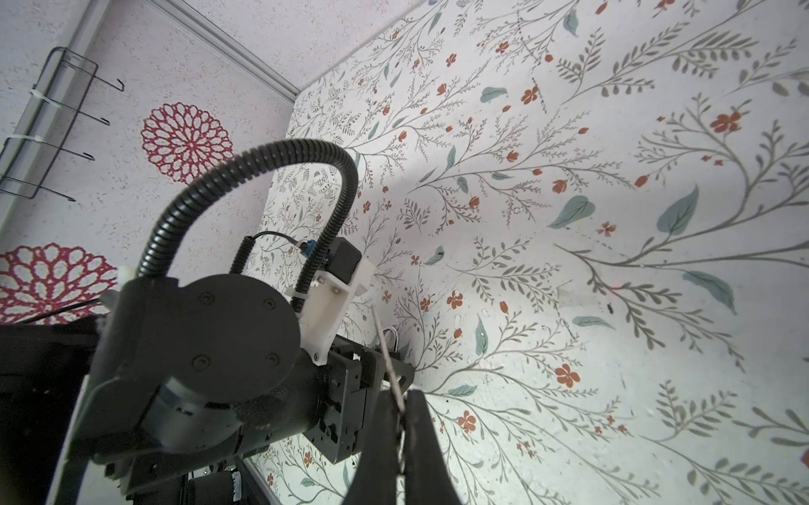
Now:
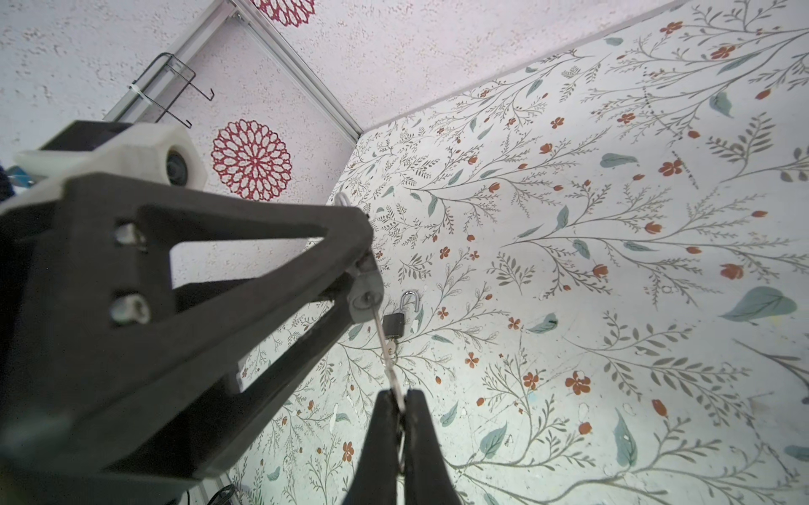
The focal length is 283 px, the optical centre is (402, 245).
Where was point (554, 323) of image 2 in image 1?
[441, 254]
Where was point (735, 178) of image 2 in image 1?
[571, 99]
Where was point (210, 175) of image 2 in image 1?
[147, 168]
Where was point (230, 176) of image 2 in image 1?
[169, 165]
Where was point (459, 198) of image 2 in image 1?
[376, 152]
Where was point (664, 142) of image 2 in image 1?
[527, 69]
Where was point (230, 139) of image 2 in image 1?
[159, 127]
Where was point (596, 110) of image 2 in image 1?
[480, 42]
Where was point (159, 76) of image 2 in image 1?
[59, 74]
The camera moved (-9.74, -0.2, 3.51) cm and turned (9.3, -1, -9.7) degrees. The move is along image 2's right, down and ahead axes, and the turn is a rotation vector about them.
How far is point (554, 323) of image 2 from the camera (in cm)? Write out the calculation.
In image 1: (441, 254)
Lens distortion: small
With the camera's turn undone = (441, 254) rotated by (-9.3, 1, 9.7) degrees = (441, 308)
Shift in x = 441 - 554 = -113 px
Pixels from centre = 441 - 402 = 39 px
Depth = (focal length * move right - pixels from centre * move ahead) / shift = (283 * (-9.74) - 39 * 3.51) / (-113) = (-2756.42 - 136.89) / (-113) = -2893.31 / (-113) = 25.6 cm
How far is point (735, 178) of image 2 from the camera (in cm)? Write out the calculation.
In image 1: (571, 99)
Lens distortion: small, but non-square pixels can throw off triangulation
Estimated depth: about 22.6 cm
